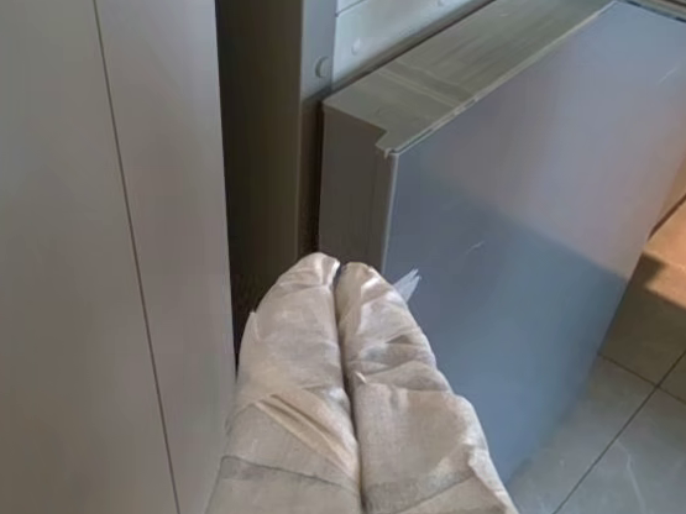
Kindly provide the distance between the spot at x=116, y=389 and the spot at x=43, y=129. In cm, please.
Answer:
18.1 centimeters.
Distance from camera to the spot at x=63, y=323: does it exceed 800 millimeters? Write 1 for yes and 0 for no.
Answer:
0
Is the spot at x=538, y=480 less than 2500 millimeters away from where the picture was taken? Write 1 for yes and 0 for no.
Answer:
1
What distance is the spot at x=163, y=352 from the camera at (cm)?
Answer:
47.3 centimeters.
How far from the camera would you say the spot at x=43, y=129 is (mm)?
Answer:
327 millimeters.
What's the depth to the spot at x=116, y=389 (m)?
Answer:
0.453 meters.
